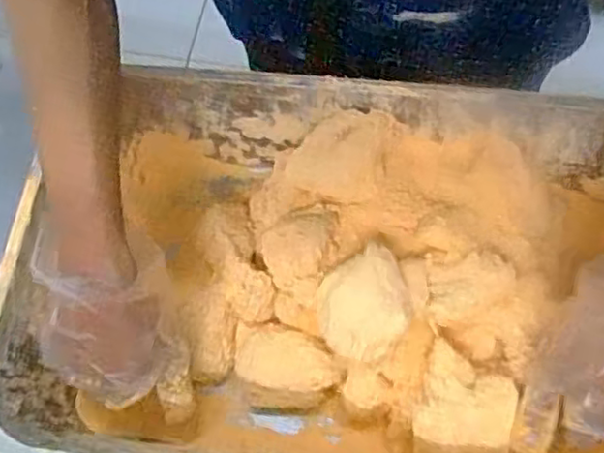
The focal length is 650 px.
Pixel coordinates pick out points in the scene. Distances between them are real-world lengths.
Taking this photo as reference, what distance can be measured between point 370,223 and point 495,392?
17.2cm

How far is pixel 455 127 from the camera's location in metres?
0.555

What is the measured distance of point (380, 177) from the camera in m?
0.566

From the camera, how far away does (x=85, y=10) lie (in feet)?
1.507

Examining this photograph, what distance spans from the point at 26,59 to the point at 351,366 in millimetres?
341

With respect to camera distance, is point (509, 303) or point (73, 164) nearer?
point (73, 164)

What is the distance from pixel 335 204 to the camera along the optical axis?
0.577 m

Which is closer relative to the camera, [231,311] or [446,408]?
[446,408]

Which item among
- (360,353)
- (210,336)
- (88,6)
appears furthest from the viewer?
(210,336)

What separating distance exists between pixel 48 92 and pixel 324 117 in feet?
0.730

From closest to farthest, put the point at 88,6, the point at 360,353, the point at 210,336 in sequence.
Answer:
the point at 88,6
the point at 360,353
the point at 210,336

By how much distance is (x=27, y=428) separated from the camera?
51.7cm

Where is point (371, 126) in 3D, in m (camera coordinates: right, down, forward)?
(0.059, -0.086, 0.553)

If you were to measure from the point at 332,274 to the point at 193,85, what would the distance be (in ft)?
0.662

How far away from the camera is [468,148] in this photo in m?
0.573

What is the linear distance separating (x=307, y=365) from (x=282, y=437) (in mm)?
73

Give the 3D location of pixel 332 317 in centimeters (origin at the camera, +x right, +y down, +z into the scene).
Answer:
(2.5, 7.2, 52.4)

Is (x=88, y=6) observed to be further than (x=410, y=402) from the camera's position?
No

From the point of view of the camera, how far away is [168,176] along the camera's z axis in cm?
66.8

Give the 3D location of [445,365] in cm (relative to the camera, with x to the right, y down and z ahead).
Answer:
(11.2, 10.8, 50.6)

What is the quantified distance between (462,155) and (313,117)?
0.138 m

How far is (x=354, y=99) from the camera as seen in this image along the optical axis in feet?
1.782

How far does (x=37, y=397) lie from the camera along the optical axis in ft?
1.825
